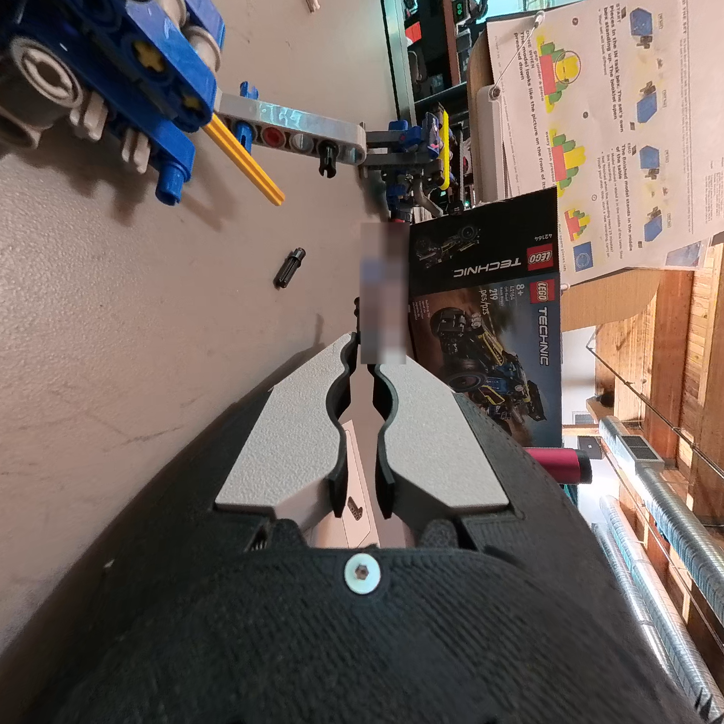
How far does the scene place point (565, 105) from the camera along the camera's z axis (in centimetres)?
33.2

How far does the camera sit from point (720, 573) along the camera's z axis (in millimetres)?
2906

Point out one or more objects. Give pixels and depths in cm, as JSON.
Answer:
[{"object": "black pin", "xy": [289, 265], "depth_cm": 12.7}]

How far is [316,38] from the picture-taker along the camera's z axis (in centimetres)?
18.0

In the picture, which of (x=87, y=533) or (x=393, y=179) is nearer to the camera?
(x=87, y=533)

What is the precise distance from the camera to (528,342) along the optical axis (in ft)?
0.974

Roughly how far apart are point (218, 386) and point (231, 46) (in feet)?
0.406

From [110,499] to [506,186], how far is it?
0.417 m

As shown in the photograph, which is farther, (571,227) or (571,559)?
(571,227)

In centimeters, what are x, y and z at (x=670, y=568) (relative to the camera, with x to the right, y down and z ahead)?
(465.2, 311.0, 458.4)

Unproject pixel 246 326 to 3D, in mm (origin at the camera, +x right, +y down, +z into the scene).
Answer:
(-40, -12, 106)

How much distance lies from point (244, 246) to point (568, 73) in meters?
0.434

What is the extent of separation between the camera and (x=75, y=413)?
0.198 ft

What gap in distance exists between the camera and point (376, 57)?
1.004ft

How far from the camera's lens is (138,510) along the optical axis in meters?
0.069

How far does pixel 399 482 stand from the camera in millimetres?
69

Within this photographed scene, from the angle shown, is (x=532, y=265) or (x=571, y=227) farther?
(x=571, y=227)
